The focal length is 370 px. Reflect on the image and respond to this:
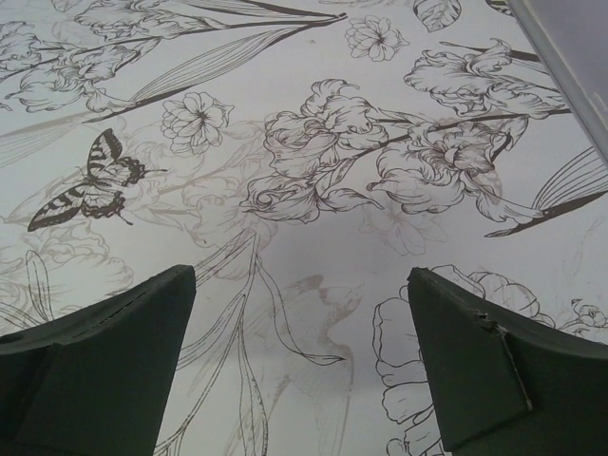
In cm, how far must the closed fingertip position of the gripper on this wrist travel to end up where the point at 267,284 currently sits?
7.5

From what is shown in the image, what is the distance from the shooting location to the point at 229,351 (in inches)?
7.94

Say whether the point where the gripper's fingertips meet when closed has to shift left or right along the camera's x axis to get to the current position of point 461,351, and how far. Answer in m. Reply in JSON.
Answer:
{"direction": "right", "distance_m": 0.048}

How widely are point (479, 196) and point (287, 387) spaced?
175 millimetres

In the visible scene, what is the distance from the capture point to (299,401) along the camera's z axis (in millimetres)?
190

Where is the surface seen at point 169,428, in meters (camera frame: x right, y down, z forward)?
(-0.068, 0.099, 0.184)

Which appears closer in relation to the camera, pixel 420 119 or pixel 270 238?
pixel 270 238

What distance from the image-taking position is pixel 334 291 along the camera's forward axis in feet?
0.72

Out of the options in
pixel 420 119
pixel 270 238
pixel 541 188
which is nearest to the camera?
pixel 270 238

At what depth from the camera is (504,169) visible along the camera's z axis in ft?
0.86

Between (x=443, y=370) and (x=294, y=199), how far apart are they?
0.519ft

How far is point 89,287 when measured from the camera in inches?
8.59

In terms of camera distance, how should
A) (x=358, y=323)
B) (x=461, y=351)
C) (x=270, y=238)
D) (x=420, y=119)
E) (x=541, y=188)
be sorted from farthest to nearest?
(x=420, y=119)
(x=541, y=188)
(x=270, y=238)
(x=358, y=323)
(x=461, y=351)

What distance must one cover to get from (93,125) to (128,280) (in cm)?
13.6

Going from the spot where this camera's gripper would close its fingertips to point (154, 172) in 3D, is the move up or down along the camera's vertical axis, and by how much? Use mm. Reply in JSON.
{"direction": "up", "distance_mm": 58}

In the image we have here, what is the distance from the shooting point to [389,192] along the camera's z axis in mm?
253

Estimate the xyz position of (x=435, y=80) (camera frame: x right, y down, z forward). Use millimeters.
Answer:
(107, -124, 308)

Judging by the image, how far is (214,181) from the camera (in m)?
0.26

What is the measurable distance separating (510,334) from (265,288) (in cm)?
15.5

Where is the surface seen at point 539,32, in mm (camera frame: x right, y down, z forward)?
(211, -180, 336)

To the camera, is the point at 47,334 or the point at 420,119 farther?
the point at 420,119

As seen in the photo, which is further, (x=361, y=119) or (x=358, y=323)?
(x=361, y=119)

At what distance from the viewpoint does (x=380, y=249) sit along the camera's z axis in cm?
23.2

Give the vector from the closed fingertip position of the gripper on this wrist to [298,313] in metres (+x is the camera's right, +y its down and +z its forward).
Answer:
(0.001, 0.030, 0.063)

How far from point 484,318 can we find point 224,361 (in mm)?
147

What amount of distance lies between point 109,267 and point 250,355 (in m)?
0.10

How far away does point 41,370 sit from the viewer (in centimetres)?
6.3
